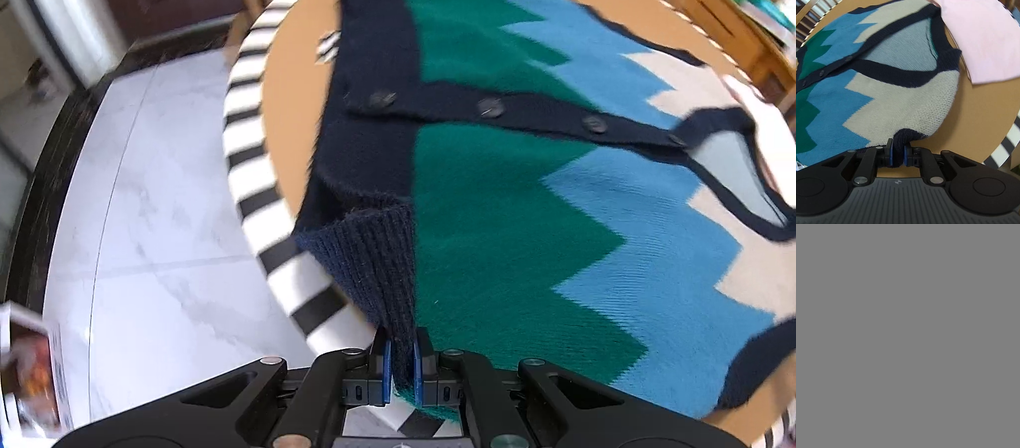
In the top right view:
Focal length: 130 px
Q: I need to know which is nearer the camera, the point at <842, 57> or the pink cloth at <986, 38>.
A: pink cloth at <986, 38>
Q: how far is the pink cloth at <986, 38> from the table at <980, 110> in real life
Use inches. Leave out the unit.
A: 6.0
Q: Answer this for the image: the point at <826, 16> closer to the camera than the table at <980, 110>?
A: nope
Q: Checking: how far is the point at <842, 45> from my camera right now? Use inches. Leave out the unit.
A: 11.2
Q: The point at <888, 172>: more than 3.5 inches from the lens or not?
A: yep
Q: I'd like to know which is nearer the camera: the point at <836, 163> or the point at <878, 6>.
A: point at <836, 163>
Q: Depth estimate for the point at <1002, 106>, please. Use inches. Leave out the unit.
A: 7.2
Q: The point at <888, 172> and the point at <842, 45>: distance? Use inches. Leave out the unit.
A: 13.0
